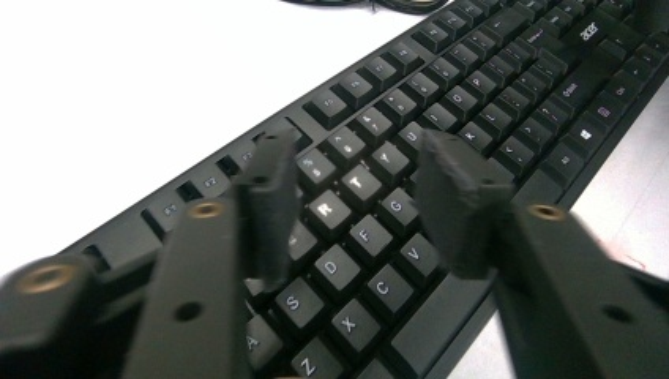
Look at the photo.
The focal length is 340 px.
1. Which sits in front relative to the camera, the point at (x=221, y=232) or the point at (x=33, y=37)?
point at (x=221, y=232)
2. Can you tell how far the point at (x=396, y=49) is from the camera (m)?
0.188
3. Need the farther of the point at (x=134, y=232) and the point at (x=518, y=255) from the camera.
point at (x=134, y=232)
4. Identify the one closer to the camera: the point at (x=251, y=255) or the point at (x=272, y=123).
point at (x=251, y=255)
